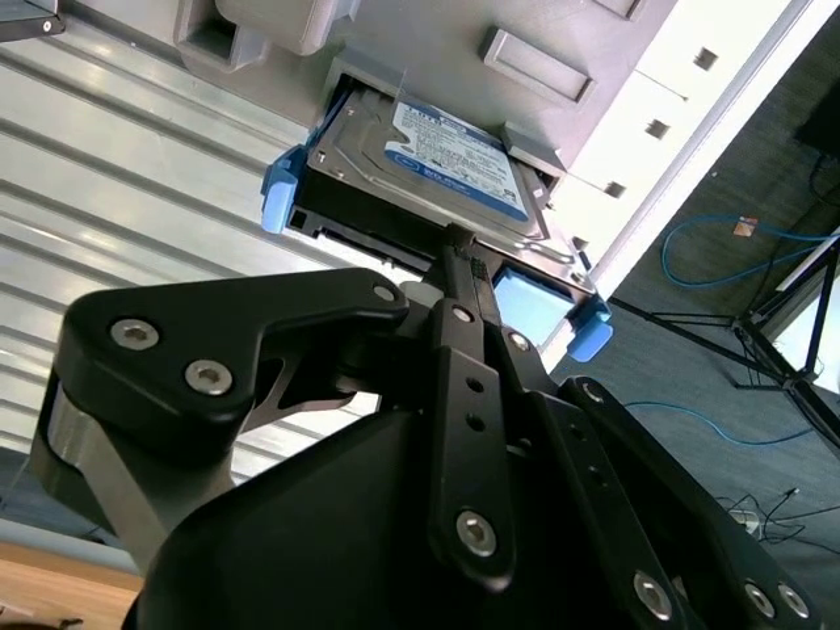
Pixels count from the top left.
the grey holder block near (553, 79) longest visible dimension - 58mm
estimated depth of the grey holder block near (553, 79) - 264mm
